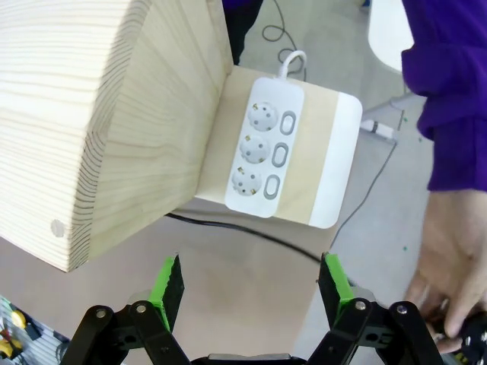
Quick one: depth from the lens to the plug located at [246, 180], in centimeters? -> 34.5
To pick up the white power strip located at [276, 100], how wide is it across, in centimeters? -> 6.9
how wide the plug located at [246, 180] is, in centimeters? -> 3.8
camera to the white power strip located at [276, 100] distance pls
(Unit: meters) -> 0.339
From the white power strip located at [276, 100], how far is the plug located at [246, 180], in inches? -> 4.3
